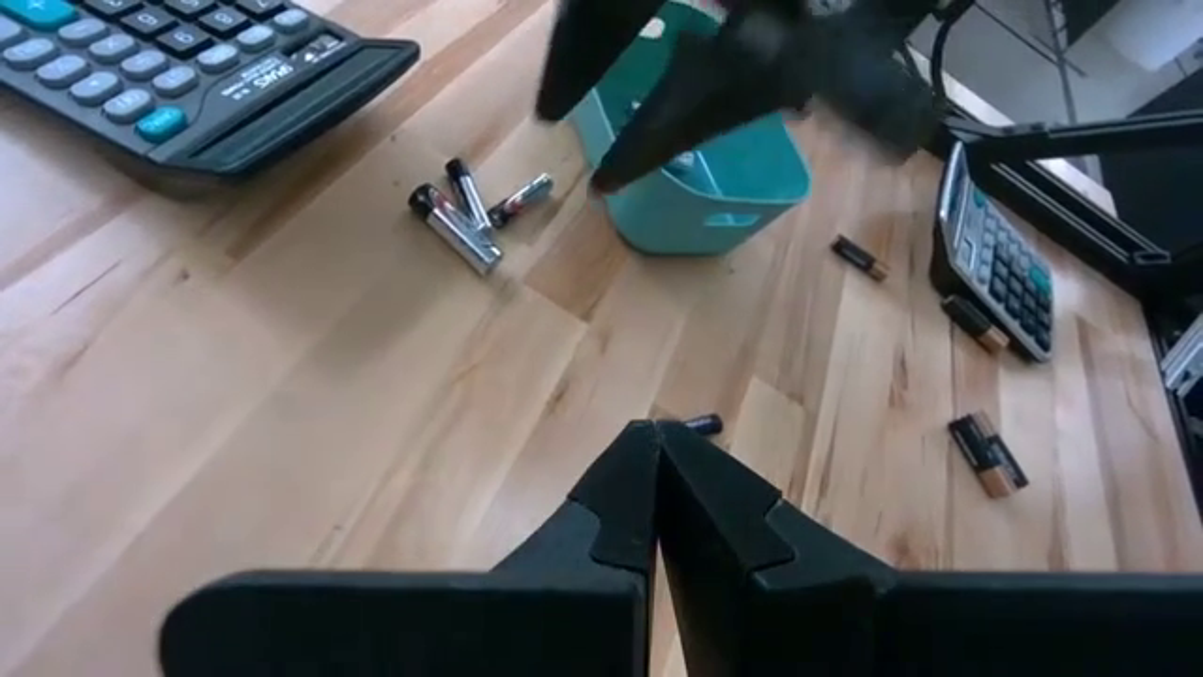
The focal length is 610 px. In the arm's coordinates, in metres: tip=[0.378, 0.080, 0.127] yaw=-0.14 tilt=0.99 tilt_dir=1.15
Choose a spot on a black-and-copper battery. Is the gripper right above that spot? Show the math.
Black-and-copper battery: pixel (984, 448)
Spot straight below the gripper: (489, 597)
Offset right in the image ≈ 0.279 m
Offset up in the image ≈ 0.099 m
Image right, in the arm's axes = (cos(yaw), sin(yaw)) = (cos(-0.14), sin(-0.14)) = (0.990, -0.140)
Image up, in the arm's axes = (-sin(yaw), cos(yaw)) = (0.140, 0.990)
Move = offset right * image right + offset up * image up = 0.279 * (0.990, -0.140) + 0.099 * (0.140, 0.990) = (0.290, 0.059) m
New position = tip + move = (0.378, 0.080) + (0.290, 0.059) = (0.668, 0.139) m
Distance to move = sqrt(0.290^2 + 0.059^2) = 0.296 m
Lined up (within 0.02 m)? 0.296 >= 0.02, so no
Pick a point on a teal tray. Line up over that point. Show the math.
Teal tray: pixel (690, 209)
Spot straight below the gripper: (489, 597)
Offset right in the image ≈ 0.071 m
Offset up in the image ≈ 0.175 m
Image right, in the arm's axes = (cos(yaw), sin(yaw)) = (cos(-0.14), sin(-0.14)) = (0.990, -0.140)
Image up, in the arm's axes = (-sin(yaw), cos(yaw)) = (0.140, 0.990)
Move = offset right * image right + offset up * image up = 0.071 * (0.990, -0.140) + 0.175 * (0.140, 0.990) = (0.095, 0.163) m
New position = tip + move = (0.378, 0.080) + (0.095, 0.163) = (0.473, 0.243) m
Distance to move = sqrt(0.095^2 + 0.163^2) = 0.189 m
Already lined up (within 0.02 m)? 0.189 >= 0.02, so no
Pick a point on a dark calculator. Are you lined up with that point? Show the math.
Dark calculator: pixel (991, 269)
Spot straight below the gripper: (489, 597)
Offset right in the image ≈ 0.335 m
Offset up in the image ≈ 0.239 m
Image right, in the arm's axes = (cos(yaw), sin(yaw)) = (cos(-0.14), sin(-0.14)) = (0.990, -0.140)
Image up, in the arm's axes = (-sin(yaw), cos(yaw)) = (0.140, 0.990)
Move = offset right * image right + offset up * image up = 0.335 * (0.990, -0.140) + 0.239 * (0.140, 0.990) = (0.365, 0.190) m
New position = tip + move = (0.378, 0.080) + (0.365, 0.190) = (0.743, 0.270) m
Distance to move = sqrt(0.365^2 + 0.190^2) = 0.411 m
Lined up (within 0.02 m)? 0.411 >= 0.02, so no
